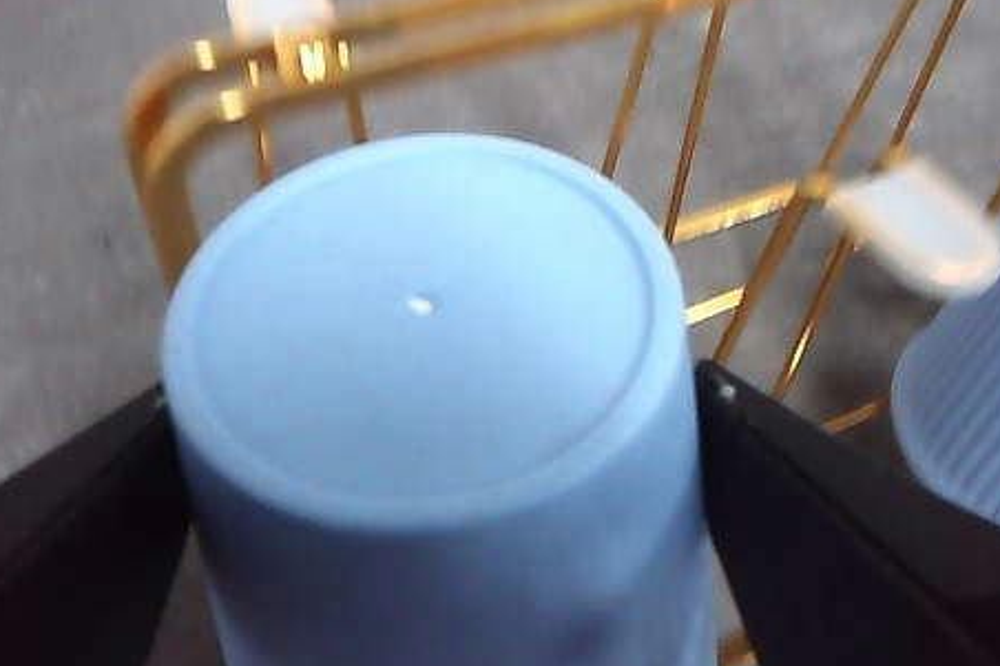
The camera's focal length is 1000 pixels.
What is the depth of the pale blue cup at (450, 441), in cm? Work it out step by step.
Physical size ≈ 5.0 cm
Edge pixels: (184, 468), (693, 418)
Apparent size = √((693 − 184)² + (468 − 418)²) = 511 px
Depth = focal length × physical size / apparent size = 1000 × 5.0 / 511 = 9.8 cm
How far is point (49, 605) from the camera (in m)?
0.091
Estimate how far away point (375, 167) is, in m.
0.116
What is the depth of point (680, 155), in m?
0.375
